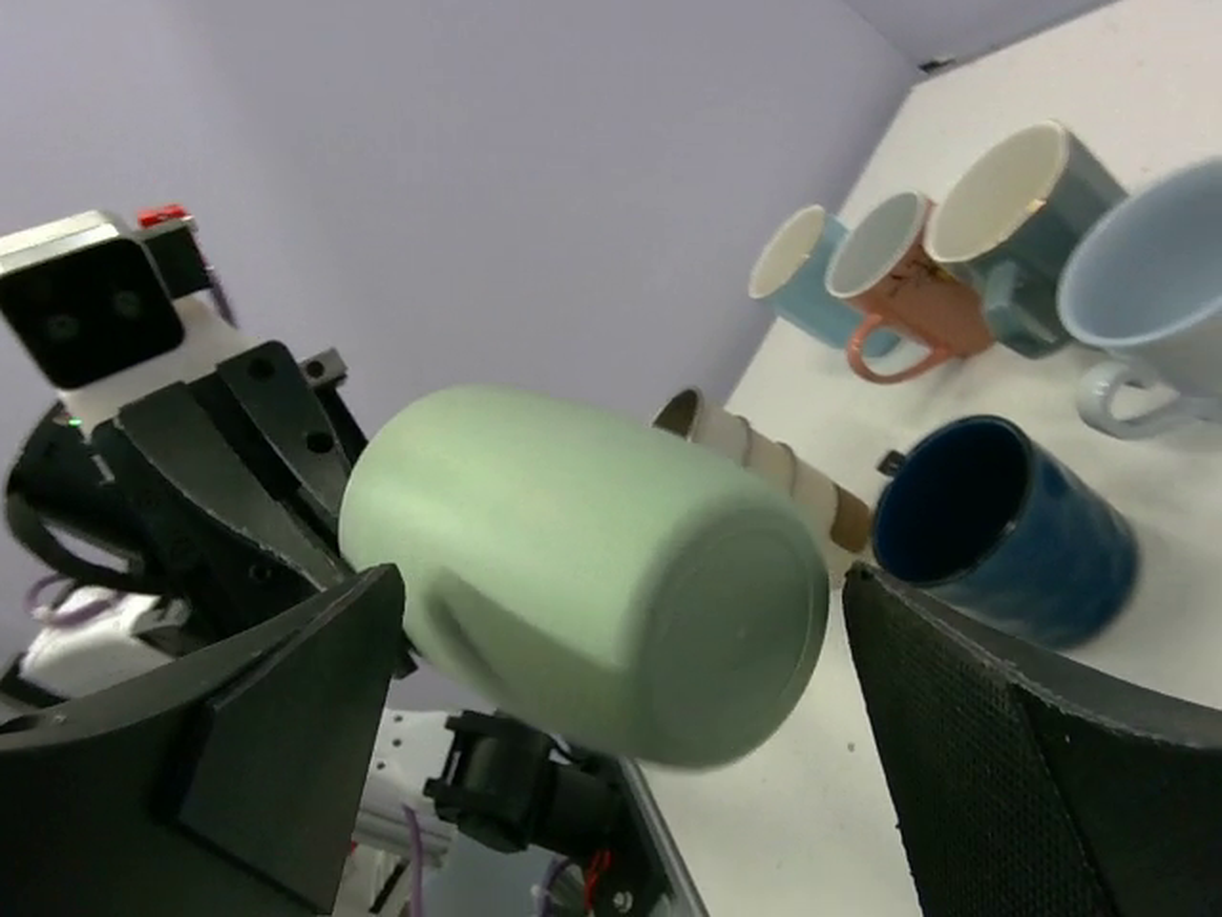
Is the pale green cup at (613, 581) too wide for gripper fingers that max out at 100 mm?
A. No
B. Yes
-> A
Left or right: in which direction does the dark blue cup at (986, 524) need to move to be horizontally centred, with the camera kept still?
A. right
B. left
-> B
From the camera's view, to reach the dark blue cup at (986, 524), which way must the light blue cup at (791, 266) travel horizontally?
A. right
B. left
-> A
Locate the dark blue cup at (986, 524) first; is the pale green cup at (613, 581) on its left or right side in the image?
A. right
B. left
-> B
